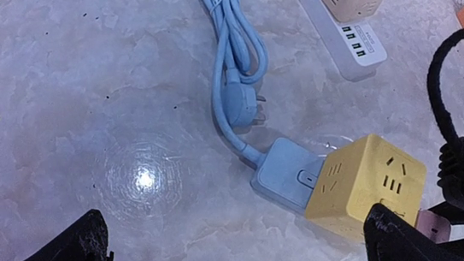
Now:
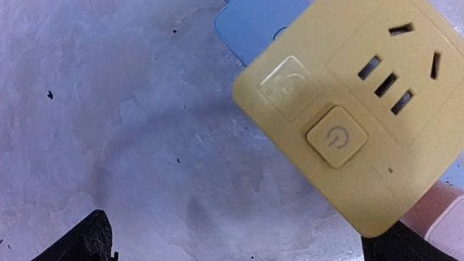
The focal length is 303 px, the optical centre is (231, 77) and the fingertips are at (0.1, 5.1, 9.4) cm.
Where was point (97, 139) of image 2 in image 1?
[32, 159]
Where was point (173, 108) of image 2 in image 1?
[97, 149]
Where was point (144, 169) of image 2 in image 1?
[67, 188]
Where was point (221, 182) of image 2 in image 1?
[122, 206]
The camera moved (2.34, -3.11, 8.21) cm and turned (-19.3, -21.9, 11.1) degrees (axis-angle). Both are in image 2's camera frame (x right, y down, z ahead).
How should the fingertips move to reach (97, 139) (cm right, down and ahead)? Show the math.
Match in image 1: (32, 159)
Lens distortion: too large to triangulate
Depth by eye: about 18.3 cm
Right of the camera: about -8.8 cm
Down from the camera: about 4.0 cm
From the fingertips = (right, down, depth) - fingertips = (-8.8, 4.0, 18.3) - (0.1, 5.1, 9.4) = (-8.9, -1.1, 8.9) cm
Would closing now pinch that exact spot? no
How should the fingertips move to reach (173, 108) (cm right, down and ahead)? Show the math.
Match in image 1: (97, 149)
Lens distortion: too large to triangulate
Depth by eye: about 17.5 cm
Right of the camera = (x - centre x) * depth / focal length = (173 - 231) * 17.5 / 303 = -3.3 cm
Down from the camera = (y - centre y) * depth / focal length = (108 - 77) * 17.5 / 303 = 1.8 cm
From the fingertips = (right, down, depth) - fingertips = (-3.3, 1.8, 17.5) - (0.1, 5.1, 9.4) = (-3.4, -3.3, 8.1) cm
Would closing now pinch that exact spot? no
